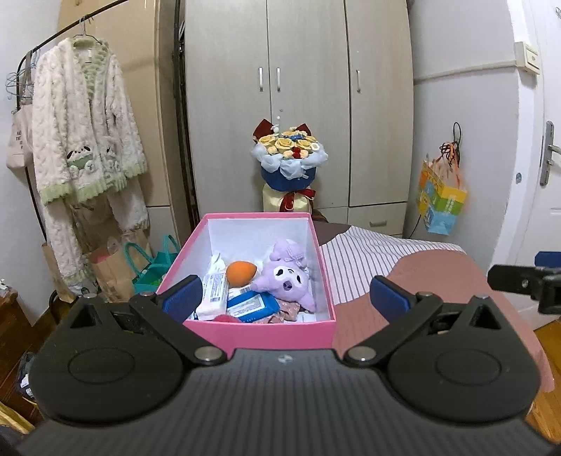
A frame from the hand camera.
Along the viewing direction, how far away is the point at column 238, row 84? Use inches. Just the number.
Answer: 38.9
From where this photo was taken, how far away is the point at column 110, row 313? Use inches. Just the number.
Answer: 2.9
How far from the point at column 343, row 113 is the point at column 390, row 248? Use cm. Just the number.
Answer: 73.5
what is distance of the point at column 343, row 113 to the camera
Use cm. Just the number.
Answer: 108.9
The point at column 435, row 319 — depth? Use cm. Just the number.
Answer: 7.9
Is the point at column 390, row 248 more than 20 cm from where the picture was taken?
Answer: Yep.
